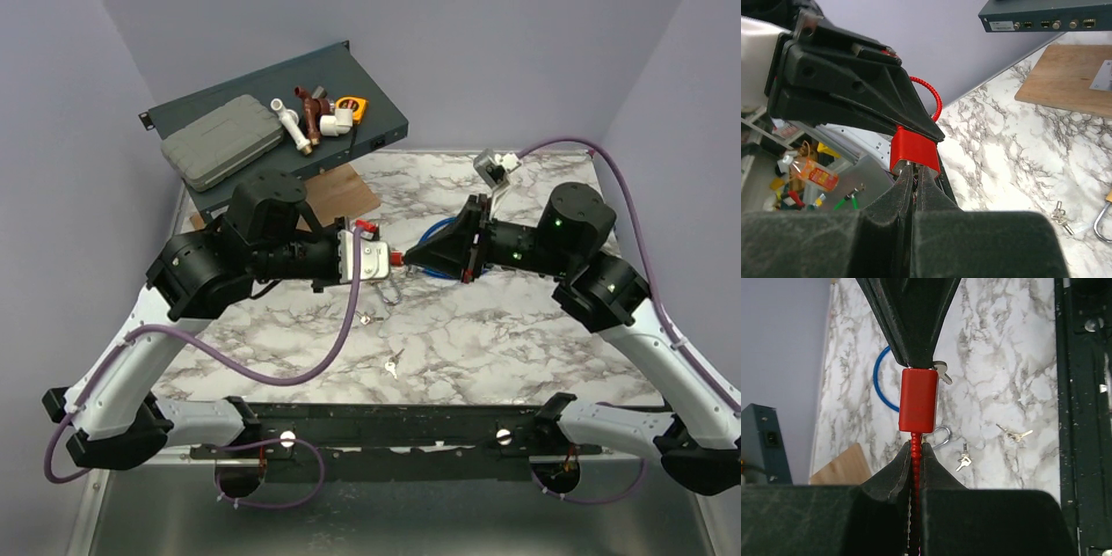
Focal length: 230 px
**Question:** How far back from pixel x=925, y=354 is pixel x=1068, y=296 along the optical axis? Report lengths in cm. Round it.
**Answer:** 36 centimetres

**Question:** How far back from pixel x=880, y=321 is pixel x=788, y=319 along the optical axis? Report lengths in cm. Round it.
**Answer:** 59 centimetres

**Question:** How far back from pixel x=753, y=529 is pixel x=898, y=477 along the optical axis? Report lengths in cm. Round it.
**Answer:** 6 centimetres

